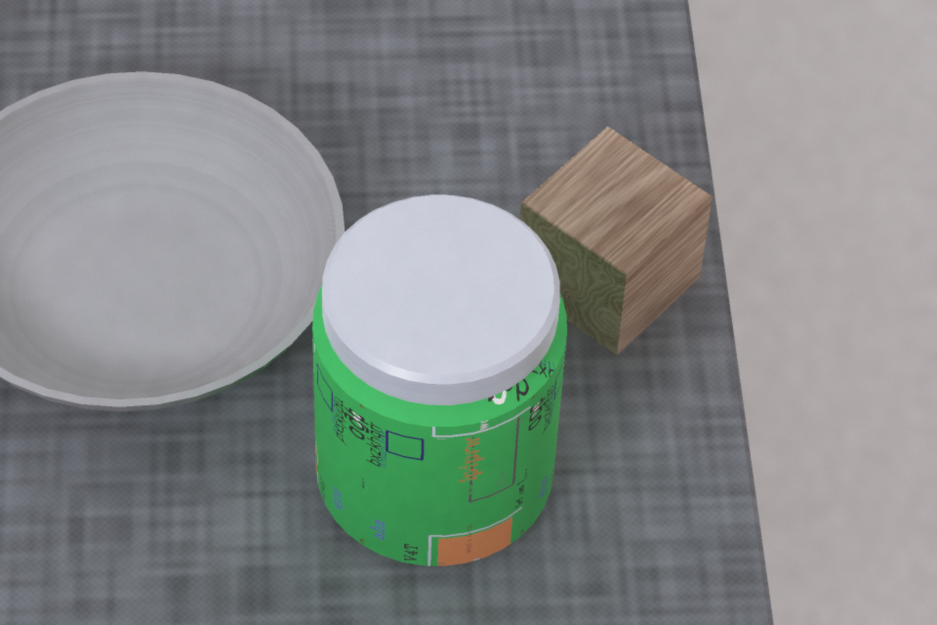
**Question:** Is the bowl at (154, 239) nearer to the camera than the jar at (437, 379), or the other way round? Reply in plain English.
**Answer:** Of the two, the jar at (437, 379) and the bowl at (154, 239), the one nearest the camera is the jar.

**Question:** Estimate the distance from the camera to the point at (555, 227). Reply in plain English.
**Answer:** Along the camera's viewing axis, the point at (555, 227) is 978 mm out.

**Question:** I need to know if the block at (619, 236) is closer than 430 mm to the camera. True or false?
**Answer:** false

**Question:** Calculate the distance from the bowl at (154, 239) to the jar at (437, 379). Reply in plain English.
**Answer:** As the crow flies, the bowl at (154, 239) to the jar at (437, 379) is 193 mm.

